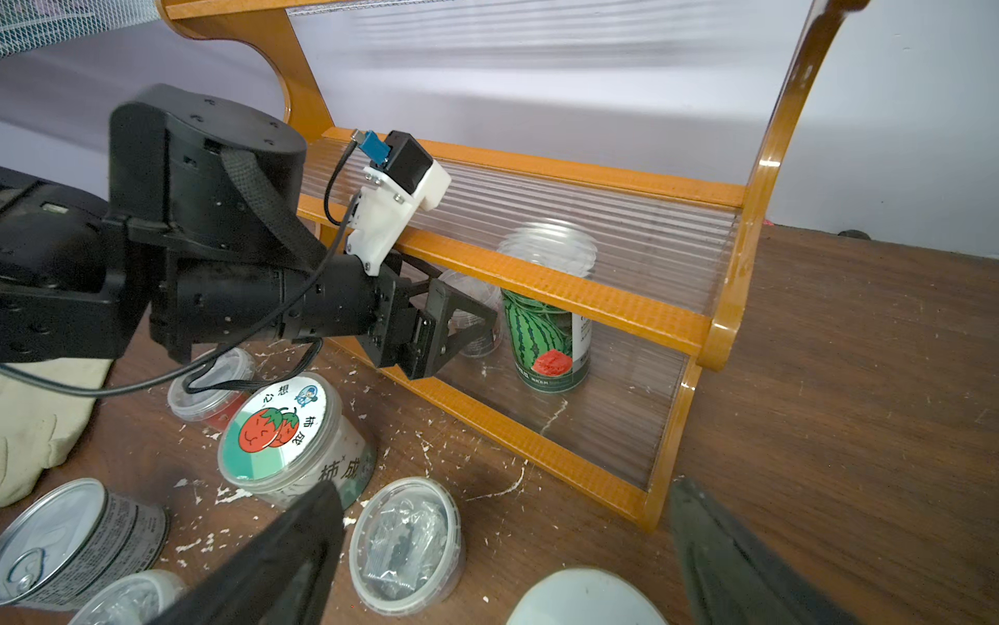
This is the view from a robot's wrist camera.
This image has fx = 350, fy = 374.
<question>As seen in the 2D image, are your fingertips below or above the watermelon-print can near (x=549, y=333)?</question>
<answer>Below</answer>
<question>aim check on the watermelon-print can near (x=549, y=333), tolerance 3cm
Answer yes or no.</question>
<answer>No</answer>
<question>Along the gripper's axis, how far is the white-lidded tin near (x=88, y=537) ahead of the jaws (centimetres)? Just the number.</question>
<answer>9</answer>
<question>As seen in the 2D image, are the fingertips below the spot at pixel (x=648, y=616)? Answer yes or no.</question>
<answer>No</answer>
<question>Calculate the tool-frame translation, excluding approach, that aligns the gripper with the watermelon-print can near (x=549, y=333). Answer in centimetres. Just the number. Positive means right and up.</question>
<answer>(3, -5)</answer>
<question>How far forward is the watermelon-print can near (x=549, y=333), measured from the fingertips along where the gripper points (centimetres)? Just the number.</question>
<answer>16</answer>
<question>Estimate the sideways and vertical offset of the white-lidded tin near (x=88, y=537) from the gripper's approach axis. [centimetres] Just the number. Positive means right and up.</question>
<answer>(-29, -16)</answer>
